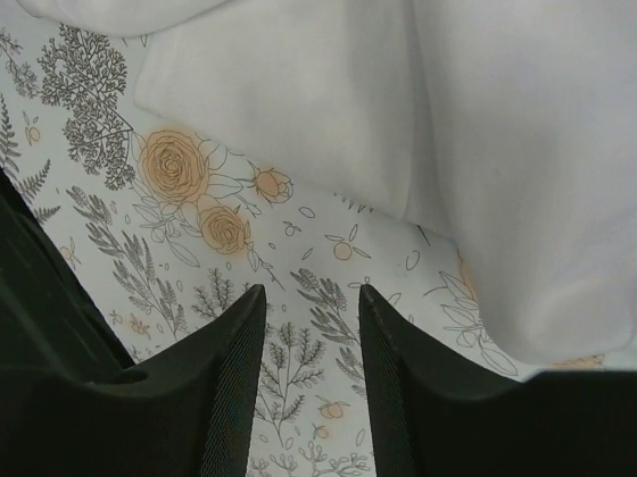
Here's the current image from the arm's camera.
[request] Could you estimate how far pixel <50, 118> is from the camera in metres?
[reply] About 0.244 m from the camera.
[request] Could you estimate how far pixel <17, 39> is from the camera in metres?
[reply] About 0.232 m from the camera.
[request] Could you estimate how far pixel <224, 359> is from the camera in metres?
[reply] About 0.086 m from the camera.
[request] Could you estimate how far pixel <97, 264> is from the camera in metres?
[reply] About 0.271 m from the camera.
[request] Could you estimate how far pixel <341, 165> is from the camera in metres?
[reply] About 0.204 m from the camera.
